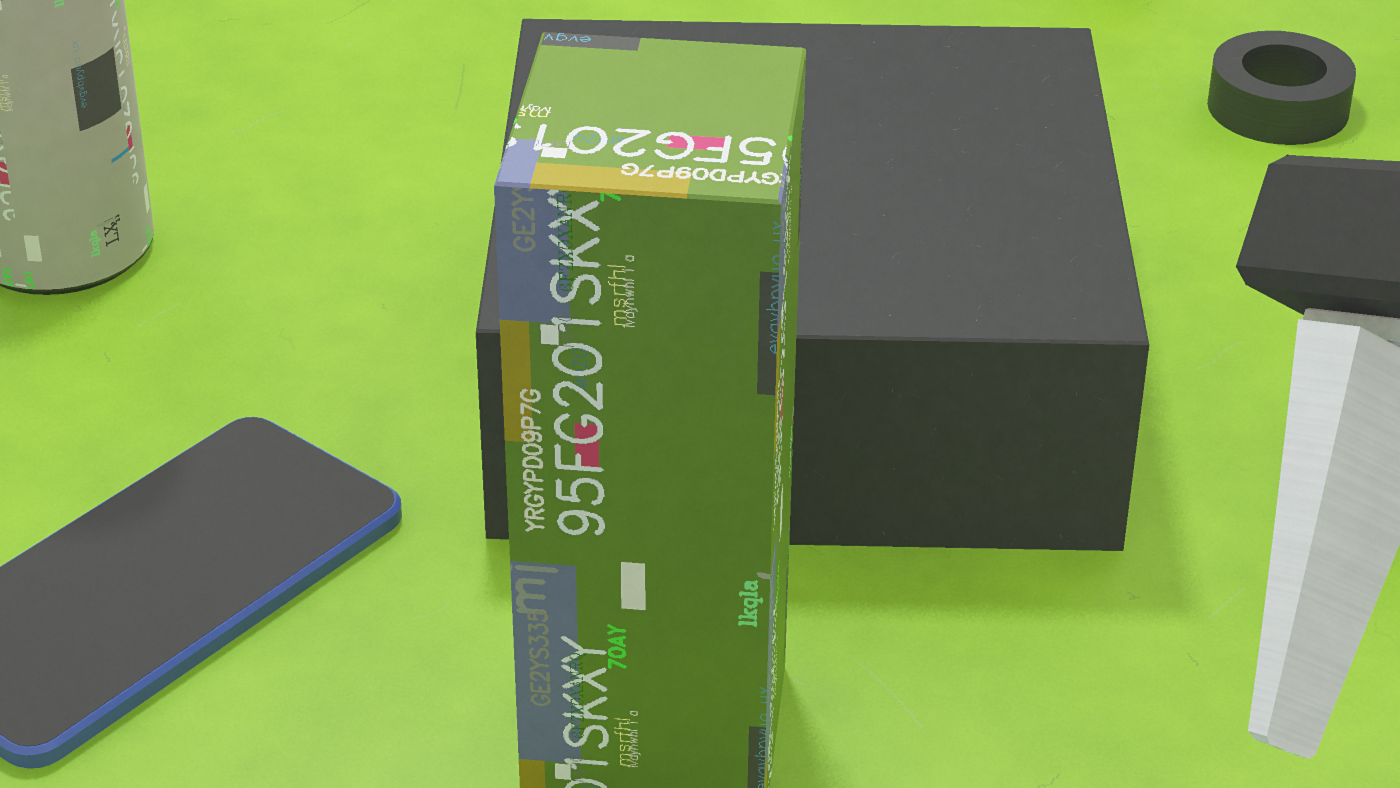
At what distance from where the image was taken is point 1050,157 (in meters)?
0.90

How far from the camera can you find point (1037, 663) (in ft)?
2.69

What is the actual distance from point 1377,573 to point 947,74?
34.7 cm

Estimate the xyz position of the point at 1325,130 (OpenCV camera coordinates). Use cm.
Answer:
(23.6, -9.9, 105.5)

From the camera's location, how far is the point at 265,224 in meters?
1.00

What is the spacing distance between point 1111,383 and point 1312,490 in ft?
0.67

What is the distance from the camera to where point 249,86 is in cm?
108.3

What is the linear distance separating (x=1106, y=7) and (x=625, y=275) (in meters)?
0.54

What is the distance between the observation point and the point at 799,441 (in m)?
0.84

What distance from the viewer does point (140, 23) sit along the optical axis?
1.12m

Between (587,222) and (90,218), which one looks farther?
(90,218)

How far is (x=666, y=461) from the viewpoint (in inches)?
26.95

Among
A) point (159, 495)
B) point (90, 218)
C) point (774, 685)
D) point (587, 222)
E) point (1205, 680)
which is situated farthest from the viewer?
point (90, 218)

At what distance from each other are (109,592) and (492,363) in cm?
13.3

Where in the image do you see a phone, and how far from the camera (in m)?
(171,578), 0.834 m

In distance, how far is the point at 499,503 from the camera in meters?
0.85

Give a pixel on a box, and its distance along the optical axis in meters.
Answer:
(650,406), 0.675 meters

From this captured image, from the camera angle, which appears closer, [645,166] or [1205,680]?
[645,166]

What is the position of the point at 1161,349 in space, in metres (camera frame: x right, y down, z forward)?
(0.156, -0.015, 0.947)
